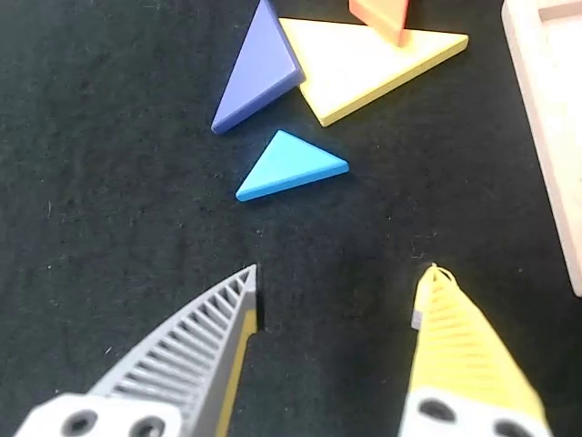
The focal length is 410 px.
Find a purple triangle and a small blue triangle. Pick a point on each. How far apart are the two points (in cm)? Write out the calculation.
Purple triangle: pixel (259, 68), depth ≈ 18.3 cm
Small blue triangle: pixel (291, 166), depth ≈ 17.0 cm
Offset in the image plane ≈ 4.7 cm
Depth offset = 18.3 - 17.0 = 1.3 cm
Total distance = √(offset in the image plane² + depth offset²) = √(4.7² + 1.3²) = 4.9 cm
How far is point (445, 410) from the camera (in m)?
0.080
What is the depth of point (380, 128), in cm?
17.4
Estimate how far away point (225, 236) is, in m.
0.177
